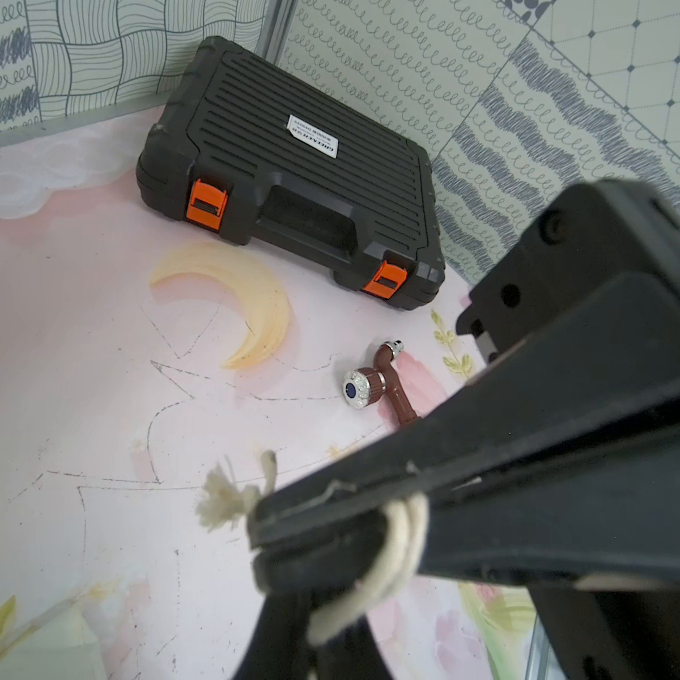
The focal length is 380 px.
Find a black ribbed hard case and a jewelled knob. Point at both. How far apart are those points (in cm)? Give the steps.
Black ribbed hard case: at (293, 176), depth ≈ 43.9 cm
Jewelled knob: at (369, 389), depth ≈ 39.4 cm
Gap across the image ≈ 23.7 cm
Depth gap = 43.9 − 39.4 = 4.5 cm
Total distance = √(gap across the image² + depth gap²) = √(23.7² + 4.5²) = 24.1 cm
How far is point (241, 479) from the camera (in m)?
0.337
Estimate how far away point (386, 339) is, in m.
0.489
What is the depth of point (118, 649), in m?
0.254
